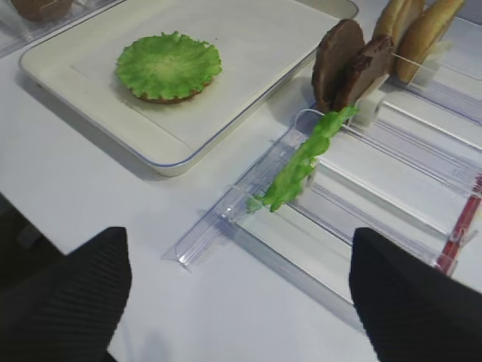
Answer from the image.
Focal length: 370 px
**Question:** Before approaching the meat patties, how far must I move horizontally and vertically to be lined up? Round it. Say it as you would aloud.
**Answer:** four inches right, one inch up

**Question:** My fingers need to get to the bun halves. Left or right, up or down, forward or back, by how much each? Round it. Say it as you would aloud.
**Answer:** seven inches right, three inches up, twelve inches forward

**Question:** Looking at the gripper, is the big loose green leaf off to its left or its right?
**Answer:** right

**Question:** Tell me how far into the scene the meat patties sits, measured from the camera. Round it. Say it as you would aloud.
**Answer:** thirteen inches

